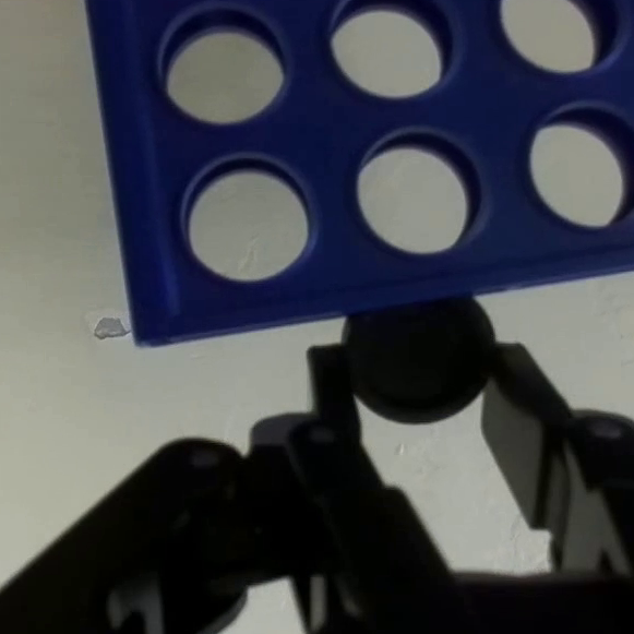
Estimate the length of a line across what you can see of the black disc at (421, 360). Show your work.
True size ≈ 2.4 cm
Edges: (412, 303), (432, 421)
Apparent size = sqrt((432 - 412)^2 + (421 - 303)^2) = 120 px
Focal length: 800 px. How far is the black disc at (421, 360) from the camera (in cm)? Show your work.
Depth = focal length * true size / apparent size = 800 * 2.4 / 120 = 16.0 cm
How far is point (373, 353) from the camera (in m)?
0.159
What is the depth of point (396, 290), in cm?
15.4
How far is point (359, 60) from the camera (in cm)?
35.4
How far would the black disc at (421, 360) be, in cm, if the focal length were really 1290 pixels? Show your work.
Depth = focal length * true size / apparent size = 1290 * 2.4 / 120 = 25.8 cm
